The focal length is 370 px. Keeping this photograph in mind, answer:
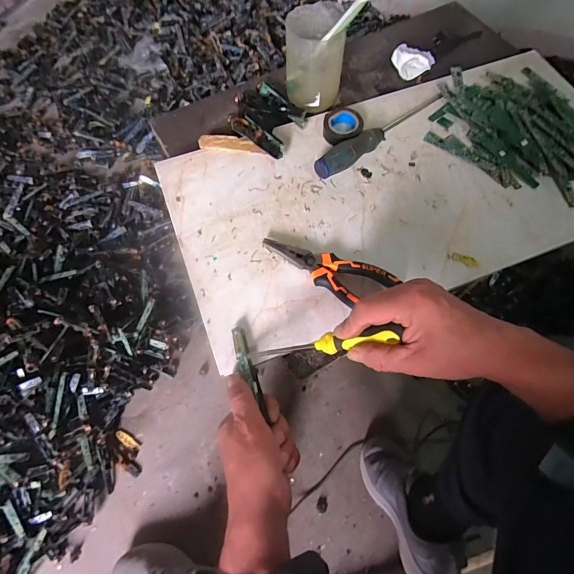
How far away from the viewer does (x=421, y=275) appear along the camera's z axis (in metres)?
0.416

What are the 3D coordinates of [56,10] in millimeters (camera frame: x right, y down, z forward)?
(-744, -892, 1179)

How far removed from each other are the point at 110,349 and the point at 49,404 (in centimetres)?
14.4

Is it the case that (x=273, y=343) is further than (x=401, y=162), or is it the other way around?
(x=401, y=162)

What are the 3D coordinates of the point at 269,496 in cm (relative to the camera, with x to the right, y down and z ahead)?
(-1.4, 16.2, 28.3)

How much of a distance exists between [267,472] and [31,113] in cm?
121.9

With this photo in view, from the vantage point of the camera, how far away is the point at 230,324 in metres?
0.384

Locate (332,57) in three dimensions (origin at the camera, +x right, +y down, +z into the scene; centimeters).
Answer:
(5.7, -28.4, 45.2)

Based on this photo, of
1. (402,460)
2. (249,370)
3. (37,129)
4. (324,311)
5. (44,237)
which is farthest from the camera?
(37,129)

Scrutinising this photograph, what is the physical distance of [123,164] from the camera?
1002 mm

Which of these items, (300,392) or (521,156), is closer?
(521,156)

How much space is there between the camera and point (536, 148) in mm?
462

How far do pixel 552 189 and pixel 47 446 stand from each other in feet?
2.956

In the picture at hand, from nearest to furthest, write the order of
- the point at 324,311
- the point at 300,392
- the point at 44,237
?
the point at 324,311 < the point at 300,392 < the point at 44,237

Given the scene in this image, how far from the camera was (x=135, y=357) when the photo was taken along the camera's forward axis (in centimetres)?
77.5

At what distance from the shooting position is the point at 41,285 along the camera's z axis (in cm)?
81.7

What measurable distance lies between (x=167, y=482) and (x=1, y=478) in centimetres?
28.0

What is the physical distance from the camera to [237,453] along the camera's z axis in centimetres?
29.8

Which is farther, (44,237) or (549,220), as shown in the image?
(44,237)

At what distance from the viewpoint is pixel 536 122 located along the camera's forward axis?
1.541ft

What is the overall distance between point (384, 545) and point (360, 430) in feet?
0.650

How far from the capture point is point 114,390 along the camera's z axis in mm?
737

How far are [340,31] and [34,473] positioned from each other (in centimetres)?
84.7
